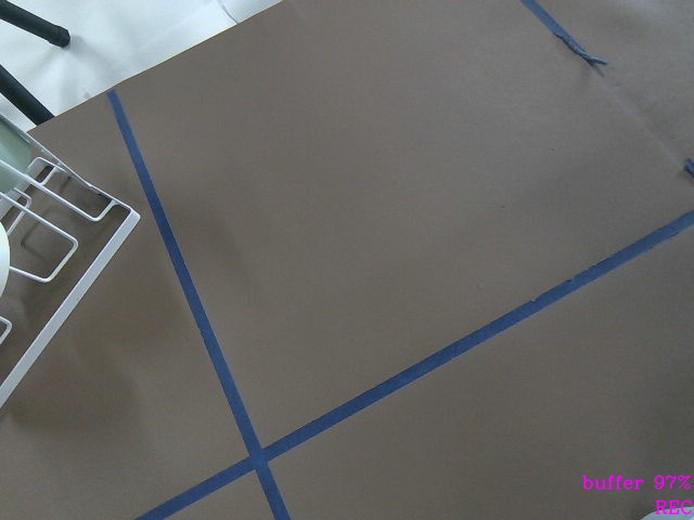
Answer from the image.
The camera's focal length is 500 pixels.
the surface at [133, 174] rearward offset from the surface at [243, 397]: 88 mm
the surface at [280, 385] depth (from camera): 382 mm
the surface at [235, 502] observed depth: 357 mm
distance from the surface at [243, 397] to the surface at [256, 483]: 62 mm
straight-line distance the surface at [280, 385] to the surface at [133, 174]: 246 mm
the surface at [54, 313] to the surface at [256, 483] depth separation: 61 mm
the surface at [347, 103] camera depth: 466 mm
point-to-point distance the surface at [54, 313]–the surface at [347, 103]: 313 mm
